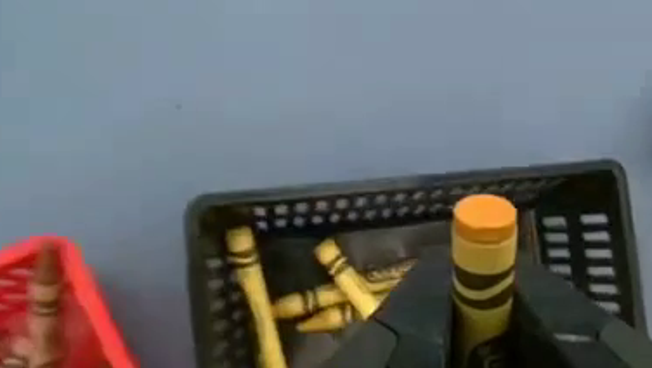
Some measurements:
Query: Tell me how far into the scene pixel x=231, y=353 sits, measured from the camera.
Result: Approx. 0.195 metres
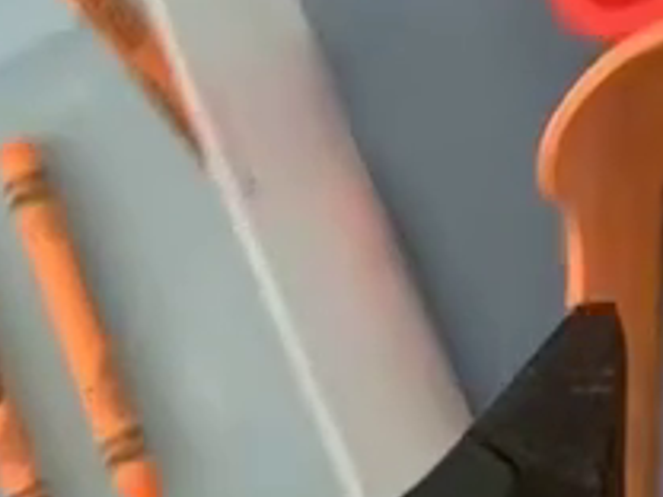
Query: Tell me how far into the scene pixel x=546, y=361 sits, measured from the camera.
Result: Approx. 0.084 metres
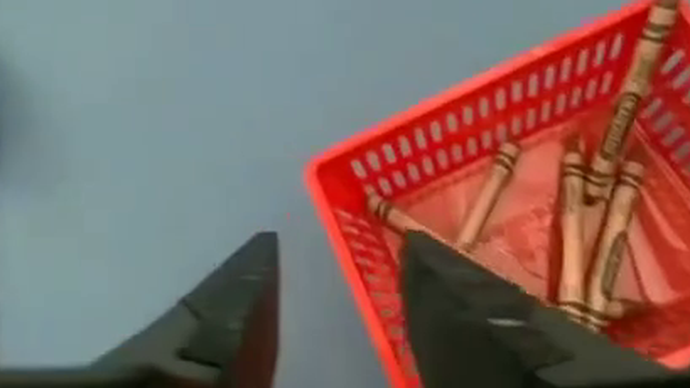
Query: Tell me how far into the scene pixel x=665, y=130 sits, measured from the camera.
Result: Approx. 0.236 metres
